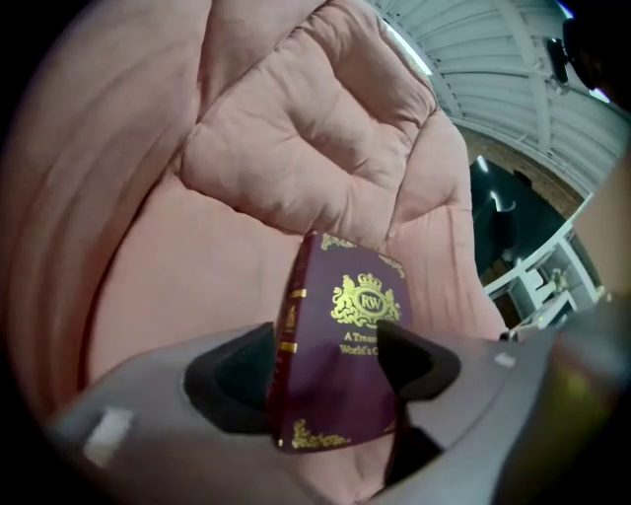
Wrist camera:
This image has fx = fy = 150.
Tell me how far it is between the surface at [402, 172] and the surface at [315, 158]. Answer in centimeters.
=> The distance is about 20.4cm.
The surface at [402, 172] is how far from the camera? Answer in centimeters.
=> Around 27.8cm.
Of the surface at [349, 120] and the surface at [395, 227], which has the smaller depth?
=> The surface at [349, 120], by the look of it.
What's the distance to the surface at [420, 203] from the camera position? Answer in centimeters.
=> The depth is 27.8cm.
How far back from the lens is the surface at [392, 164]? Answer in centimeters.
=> Close to 25.5cm.
